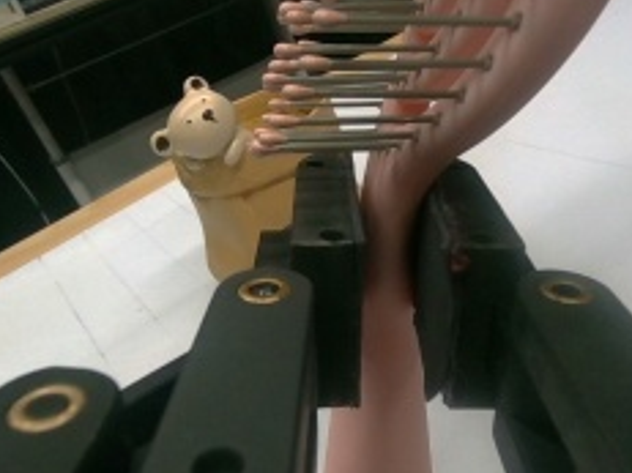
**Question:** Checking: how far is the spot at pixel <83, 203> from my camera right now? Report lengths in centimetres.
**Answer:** 162.6

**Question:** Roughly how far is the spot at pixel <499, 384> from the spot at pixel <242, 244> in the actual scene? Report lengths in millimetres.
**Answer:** 190

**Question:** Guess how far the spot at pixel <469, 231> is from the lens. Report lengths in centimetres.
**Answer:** 8.7

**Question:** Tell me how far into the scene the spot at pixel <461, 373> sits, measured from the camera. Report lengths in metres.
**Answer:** 0.086

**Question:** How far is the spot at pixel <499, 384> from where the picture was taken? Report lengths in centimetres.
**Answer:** 8.5

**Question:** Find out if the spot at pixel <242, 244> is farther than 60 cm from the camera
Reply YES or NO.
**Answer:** NO.

